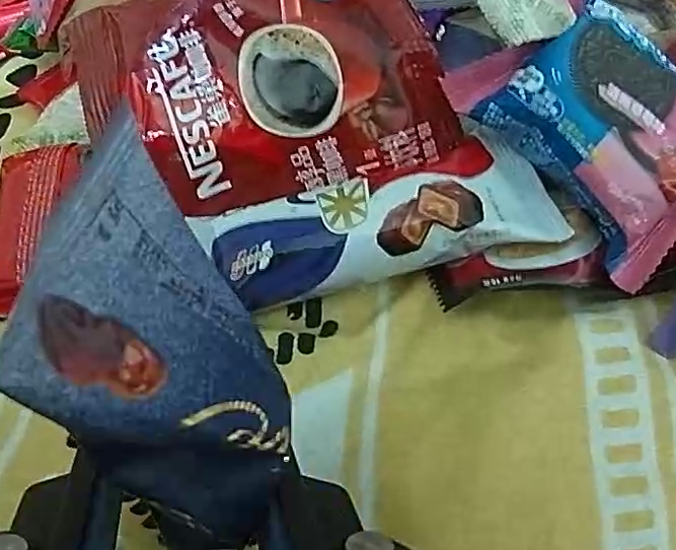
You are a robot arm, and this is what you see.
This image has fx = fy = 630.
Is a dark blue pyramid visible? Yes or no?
Yes

